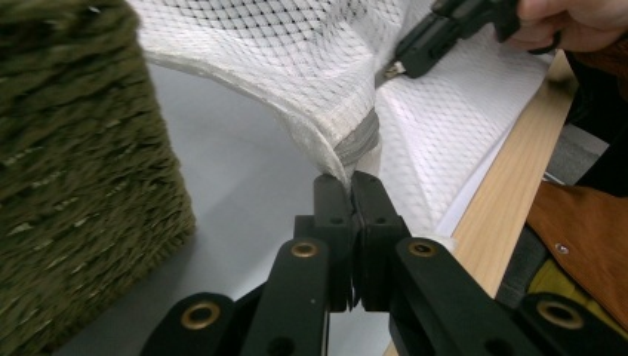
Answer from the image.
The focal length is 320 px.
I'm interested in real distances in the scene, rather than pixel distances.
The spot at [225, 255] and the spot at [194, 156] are 6 cm apart.
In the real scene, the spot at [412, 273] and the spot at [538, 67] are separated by 33 cm, point to point.
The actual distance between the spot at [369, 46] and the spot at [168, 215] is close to 17 cm.
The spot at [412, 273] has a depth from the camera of 6 cm.
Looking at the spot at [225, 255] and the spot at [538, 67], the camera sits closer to the spot at [225, 255].
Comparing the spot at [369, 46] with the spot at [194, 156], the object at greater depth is the spot at [369, 46].
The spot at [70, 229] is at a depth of 8 cm.
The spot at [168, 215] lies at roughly 12 cm from the camera.
